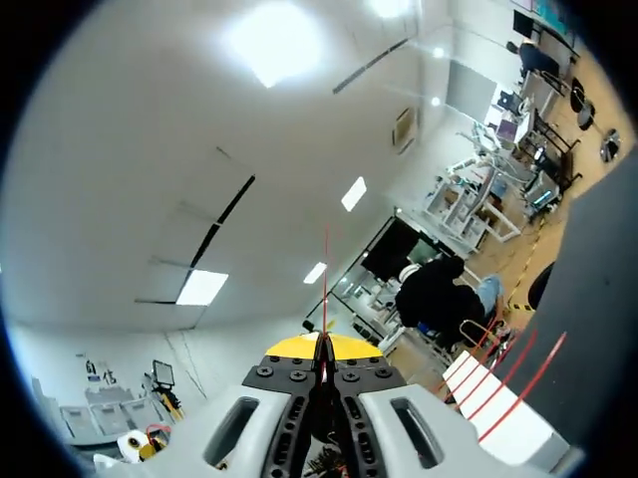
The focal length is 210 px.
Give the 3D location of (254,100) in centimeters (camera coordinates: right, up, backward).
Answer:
(-56.2, 115.4, -132.9)

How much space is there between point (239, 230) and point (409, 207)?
3.735 metres

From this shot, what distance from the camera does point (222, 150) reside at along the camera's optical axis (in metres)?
1.450

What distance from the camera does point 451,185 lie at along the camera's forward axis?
3.954 meters

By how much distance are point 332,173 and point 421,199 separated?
259.5cm

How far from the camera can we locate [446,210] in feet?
12.840

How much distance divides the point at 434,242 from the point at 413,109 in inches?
143.73

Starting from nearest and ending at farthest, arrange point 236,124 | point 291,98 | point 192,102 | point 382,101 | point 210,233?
point 192,102 → point 236,124 → point 291,98 → point 210,233 → point 382,101

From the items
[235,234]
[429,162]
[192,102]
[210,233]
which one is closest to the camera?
[192,102]

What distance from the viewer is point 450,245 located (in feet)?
13.766

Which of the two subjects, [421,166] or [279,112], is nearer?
[279,112]

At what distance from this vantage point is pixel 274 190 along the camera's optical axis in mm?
2251

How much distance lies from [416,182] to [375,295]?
3.001 metres

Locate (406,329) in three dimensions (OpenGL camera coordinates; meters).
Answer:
(0.685, -0.718, -1.571)

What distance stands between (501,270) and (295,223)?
293.2 cm

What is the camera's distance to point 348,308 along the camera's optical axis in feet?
18.574

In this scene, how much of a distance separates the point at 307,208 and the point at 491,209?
2570mm

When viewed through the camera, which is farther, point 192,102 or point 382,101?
point 382,101

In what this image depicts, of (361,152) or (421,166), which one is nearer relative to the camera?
(361,152)

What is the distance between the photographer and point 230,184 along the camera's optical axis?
1.741 metres

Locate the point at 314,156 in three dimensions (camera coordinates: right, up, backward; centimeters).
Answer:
(-12.2, 103.6, -235.1)

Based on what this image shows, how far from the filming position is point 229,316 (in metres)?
3.244

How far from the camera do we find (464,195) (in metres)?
3.752
